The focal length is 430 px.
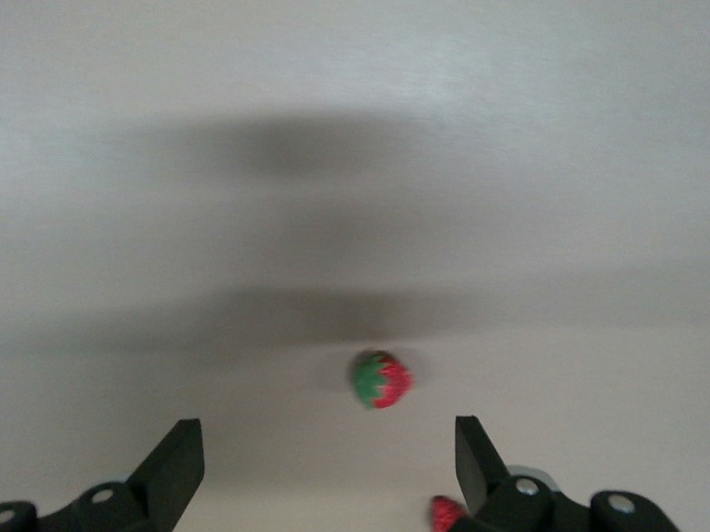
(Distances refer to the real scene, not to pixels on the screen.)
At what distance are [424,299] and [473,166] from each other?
81 millimetres

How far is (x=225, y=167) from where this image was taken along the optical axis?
234 mm

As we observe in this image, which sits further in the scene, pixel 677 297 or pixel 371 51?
pixel 677 297

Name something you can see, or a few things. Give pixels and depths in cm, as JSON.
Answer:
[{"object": "greener strawberry", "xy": [381, 379], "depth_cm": 25.3}]

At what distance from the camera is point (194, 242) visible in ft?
0.81

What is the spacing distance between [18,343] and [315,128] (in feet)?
0.77

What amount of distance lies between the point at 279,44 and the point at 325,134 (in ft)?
0.16

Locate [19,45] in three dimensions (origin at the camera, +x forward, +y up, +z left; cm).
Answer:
(21.7, 11.3, 17.2)

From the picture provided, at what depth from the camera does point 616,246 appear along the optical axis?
0.785ft

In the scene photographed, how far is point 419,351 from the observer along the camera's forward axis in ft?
0.88

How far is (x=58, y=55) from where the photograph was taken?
0.22 metres

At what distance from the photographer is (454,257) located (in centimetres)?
24.6

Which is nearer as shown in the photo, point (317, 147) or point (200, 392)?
point (317, 147)

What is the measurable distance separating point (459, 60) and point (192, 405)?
0.868 ft

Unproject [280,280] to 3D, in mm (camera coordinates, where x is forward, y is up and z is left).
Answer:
(255, -8, 46)

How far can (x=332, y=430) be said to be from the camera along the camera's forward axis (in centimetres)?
28.9

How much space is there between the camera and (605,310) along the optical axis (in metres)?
0.25

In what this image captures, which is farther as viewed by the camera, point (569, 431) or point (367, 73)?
point (569, 431)
